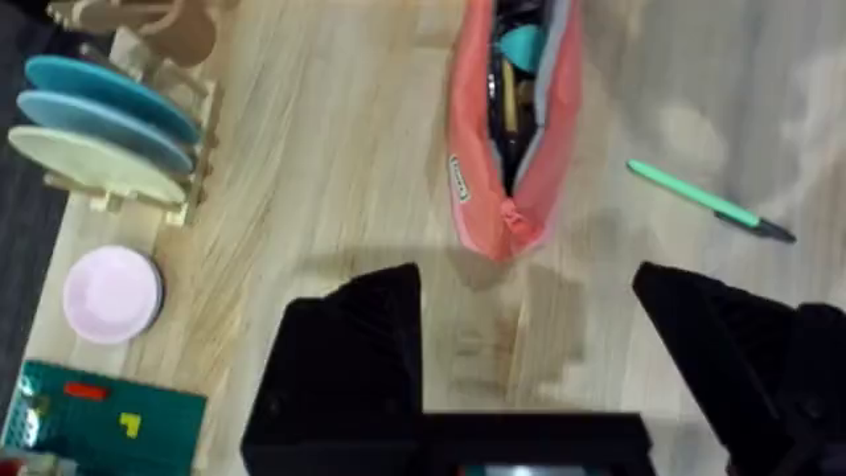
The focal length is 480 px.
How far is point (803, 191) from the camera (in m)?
0.40
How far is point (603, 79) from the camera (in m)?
0.42
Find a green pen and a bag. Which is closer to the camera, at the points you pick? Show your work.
Green pen: pixel (730, 212), depth ≈ 39.4 cm
Bag: pixel (489, 204), depth ≈ 33.2 cm
Comparison: 33.2 < 39.4
Closer: bag
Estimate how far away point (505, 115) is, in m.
0.39
